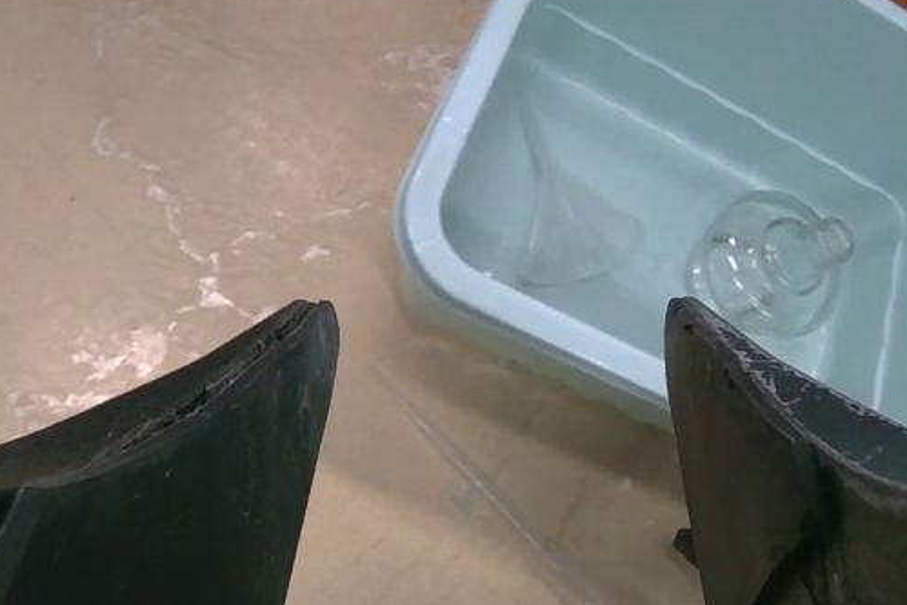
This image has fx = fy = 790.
The distance from the gripper fingertips to the teal bin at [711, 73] is what?
31.3 cm
